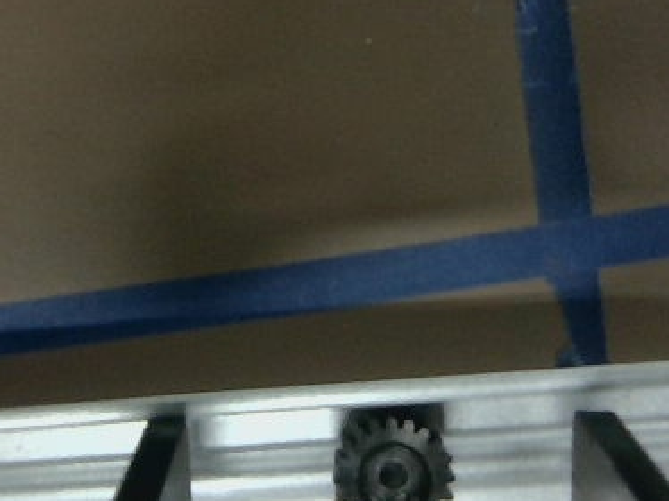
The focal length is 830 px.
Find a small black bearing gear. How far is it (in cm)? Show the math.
Pixel: (392, 466)
Endpoints: (335, 469), (450, 490)
Size in pixels = sqrt((450 - 335)**2 + (490 - 469)**2) = 117 px
Real size ~ 2.1 cm
Distance = focal length * real size / size in pixels = 830 * 2.1 / 117 = 14.9 cm
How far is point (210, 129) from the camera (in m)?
0.156
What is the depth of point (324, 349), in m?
0.159
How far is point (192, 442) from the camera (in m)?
0.140
